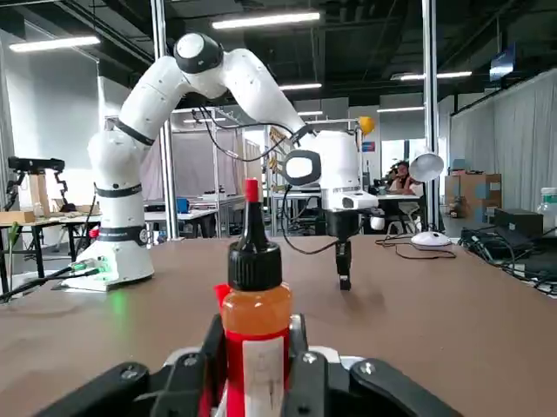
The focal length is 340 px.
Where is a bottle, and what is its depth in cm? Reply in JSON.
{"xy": [256, 308], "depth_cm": 12.0}
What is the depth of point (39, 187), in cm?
298.1
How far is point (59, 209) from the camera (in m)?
3.27
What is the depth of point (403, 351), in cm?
49.8
